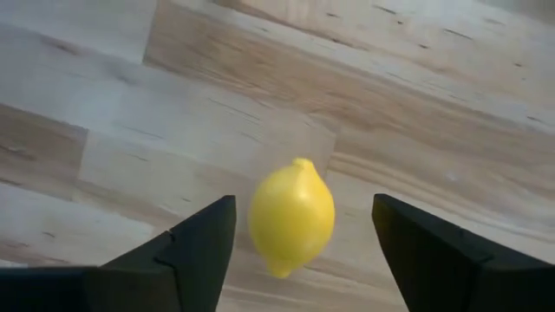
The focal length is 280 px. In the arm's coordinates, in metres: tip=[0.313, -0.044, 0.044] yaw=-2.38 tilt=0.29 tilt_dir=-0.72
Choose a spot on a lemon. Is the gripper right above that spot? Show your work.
Lemon: at (290, 217)
Where the gripper would land: (307, 192)
Offset right in the picture ≈ -0.008 m
Offset up in the picture ≈ -0.011 m
Picture right, in the arm's axes = (cos(yaw), sin(yaw)) = (cos(-2.38), sin(-2.38)) = (-0.724, -0.690)
Picture up, in the arm's axes = (-sin(yaw), cos(yaw)) = (0.690, -0.724)
Move = offset right × picture right + offset up × picture up = -0.008 × (-0.724, -0.690) + (-0.011) × (0.690, -0.724) = (-0.002, 0.013) m
Goal = tip + move = (0.313, -0.044) + (-0.002, 0.013) = (0.311, -0.031) m
Length of the move = √((-0.002)² + 0.013²) = 0.013 m
Lined up (within 0.02 m)? 0.013 < 0.02, so yes
